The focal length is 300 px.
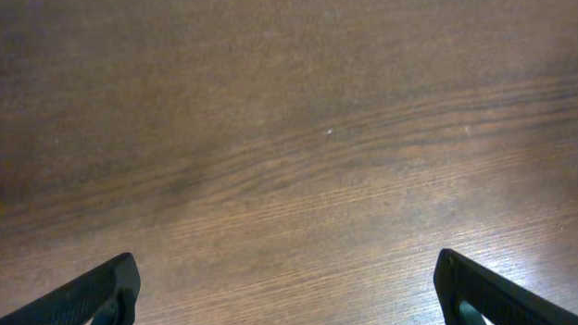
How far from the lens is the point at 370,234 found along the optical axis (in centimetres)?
20.1

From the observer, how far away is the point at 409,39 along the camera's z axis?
235mm

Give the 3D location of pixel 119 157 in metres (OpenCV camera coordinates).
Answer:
(-0.113, -0.003, 0.199)

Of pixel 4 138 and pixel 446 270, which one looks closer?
pixel 446 270

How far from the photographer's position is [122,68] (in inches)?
8.37

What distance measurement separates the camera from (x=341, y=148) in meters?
0.21

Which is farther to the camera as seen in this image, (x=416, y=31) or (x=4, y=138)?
(x=416, y=31)

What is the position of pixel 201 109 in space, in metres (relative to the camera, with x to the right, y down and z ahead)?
(-0.061, -0.037, 0.211)

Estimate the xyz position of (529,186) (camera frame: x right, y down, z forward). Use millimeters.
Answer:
(176, 18, 217)

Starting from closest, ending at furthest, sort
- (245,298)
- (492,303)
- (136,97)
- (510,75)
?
1. (492,303)
2. (245,298)
3. (136,97)
4. (510,75)

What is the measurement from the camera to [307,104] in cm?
21.7

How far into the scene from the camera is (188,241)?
0.19m

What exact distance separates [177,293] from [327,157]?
13.0 cm

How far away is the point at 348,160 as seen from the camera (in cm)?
21.1

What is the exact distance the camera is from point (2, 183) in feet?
0.63

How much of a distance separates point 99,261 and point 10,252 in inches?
2.10

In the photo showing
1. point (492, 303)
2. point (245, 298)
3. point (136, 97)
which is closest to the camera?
point (492, 303)

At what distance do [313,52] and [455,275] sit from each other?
18.5 centimetres

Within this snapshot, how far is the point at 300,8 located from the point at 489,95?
161 mm

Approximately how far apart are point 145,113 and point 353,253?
0.557 ft

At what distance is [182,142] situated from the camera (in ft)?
0.67

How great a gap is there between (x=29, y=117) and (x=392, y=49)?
26.3 cm

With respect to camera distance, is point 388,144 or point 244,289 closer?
point 244,289
